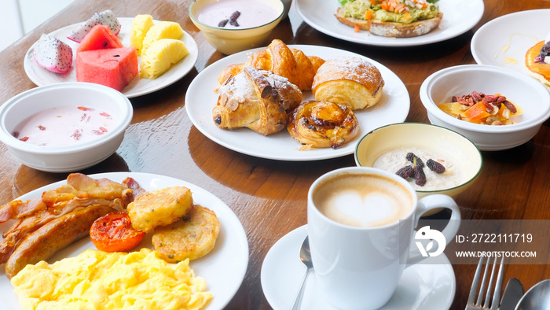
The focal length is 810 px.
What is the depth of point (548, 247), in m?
0.79
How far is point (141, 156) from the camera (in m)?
0.92
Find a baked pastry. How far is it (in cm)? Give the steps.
Position in the image: (280, 64)
Edges: (223, 70), (322, 64)
Apparent span = √((322 − 223)² + (70 − 64)²) = 99 px
True span ≈ 12.3 cm
Distance = focal length × true span / apparent span = 810 × 12.3 / 99 = 100.6 cm
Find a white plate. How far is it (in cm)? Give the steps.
Position in the image: (283, 139)
Edges: (188, 114), (408, 108)
Apparent span = √((408 − 188)² + (114 − 108)²) = 220 px
True span ≈ 26.3 cm
Distance = focal length × true span / apparent span = 810 × 26.3 / 220 = 96.8 cm
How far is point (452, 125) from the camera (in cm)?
88.1
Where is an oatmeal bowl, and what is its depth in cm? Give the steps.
Position in the image: (422, 156)
Edges: (357, 143), (480, 170)
Apparent span = √((480 − 357)² + (170 − 143)²) = 126 px
True span ≈ 13.2 cm
Distance = focal length × true span / apparent span = 810 × 13.2 / 126 = 84.9 cm
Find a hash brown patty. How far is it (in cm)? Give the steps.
Position in the image: (187, 236)
Edges: (156, 252), (218, 219)
Apparent span = √((218 − 156)² + (252 − 219)²) = 70 px
True span ≈ 6.6 cm
Distance = focal length × true span / apparent span = 810 × 6.6 / 70 = 76.4 cm
